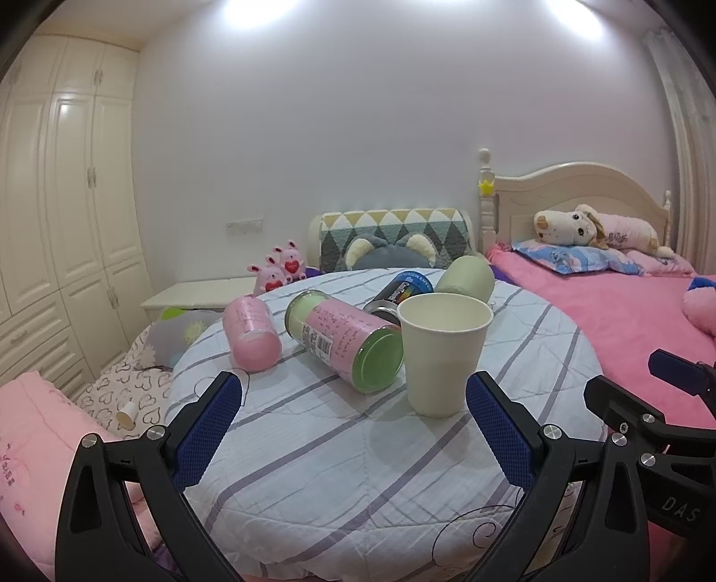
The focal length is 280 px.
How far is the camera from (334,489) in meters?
0.147

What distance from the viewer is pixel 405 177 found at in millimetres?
1226

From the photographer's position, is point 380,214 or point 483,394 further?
point 380,214

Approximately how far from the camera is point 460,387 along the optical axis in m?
0.187

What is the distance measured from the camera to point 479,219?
1.244 m

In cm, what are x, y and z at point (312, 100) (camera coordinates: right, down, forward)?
(-19.9, -96.8, 112.5)

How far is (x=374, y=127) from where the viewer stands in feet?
3.773

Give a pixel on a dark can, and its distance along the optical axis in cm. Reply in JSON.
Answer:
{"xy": [398, 291], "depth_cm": 31.3}

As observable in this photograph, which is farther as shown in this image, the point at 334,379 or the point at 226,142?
the point at 226,142

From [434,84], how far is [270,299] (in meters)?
1.286

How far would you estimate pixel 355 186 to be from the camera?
4.181ft

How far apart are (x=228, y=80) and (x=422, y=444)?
1.780 metres

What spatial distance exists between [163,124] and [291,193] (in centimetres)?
108.9

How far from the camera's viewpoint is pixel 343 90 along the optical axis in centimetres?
108.9

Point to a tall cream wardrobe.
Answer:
(67, 202)

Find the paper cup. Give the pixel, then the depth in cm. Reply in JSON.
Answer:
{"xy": [441, 354], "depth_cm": 17.4}

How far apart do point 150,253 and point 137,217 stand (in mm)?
296

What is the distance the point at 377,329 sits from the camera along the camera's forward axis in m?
0.227

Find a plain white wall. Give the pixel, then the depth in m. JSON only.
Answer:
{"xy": [313, 134], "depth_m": 1.197}

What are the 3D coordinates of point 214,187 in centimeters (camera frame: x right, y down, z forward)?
(-78.7, -60.9, 135.9)

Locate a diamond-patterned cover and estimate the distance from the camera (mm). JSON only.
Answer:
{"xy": [394, 233], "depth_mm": 1149}

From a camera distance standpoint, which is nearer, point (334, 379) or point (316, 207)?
point (334, 379)

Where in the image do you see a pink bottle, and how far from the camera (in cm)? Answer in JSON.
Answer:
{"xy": [251, 334], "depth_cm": 26.3}
